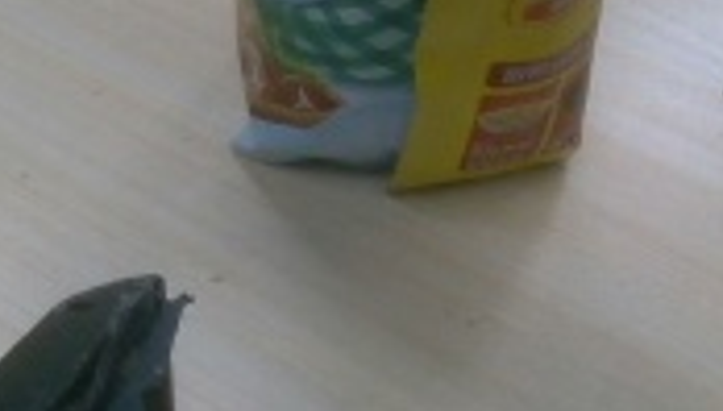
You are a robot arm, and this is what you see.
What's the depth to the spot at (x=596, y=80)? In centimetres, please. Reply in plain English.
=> The range from the camera to the spot at (x=596, y=80) is 22.4 centimeters.
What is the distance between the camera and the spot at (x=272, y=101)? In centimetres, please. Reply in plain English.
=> The distance from the camera to the spot at (x=272, y=101) is 18.0 centimeters.
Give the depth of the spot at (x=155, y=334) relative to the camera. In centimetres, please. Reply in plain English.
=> The camera's distance to the spot at (x=155, y=334) comes out to 9.3 centimeters.
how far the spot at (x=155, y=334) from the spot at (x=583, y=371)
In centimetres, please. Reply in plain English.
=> The distance from the spot at (x=155, y=334) to the spot at (x=583, y=371) is 9.9 centimeters.
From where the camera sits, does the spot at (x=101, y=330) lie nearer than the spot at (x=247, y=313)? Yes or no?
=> Yes
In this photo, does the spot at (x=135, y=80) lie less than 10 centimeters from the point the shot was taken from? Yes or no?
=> No
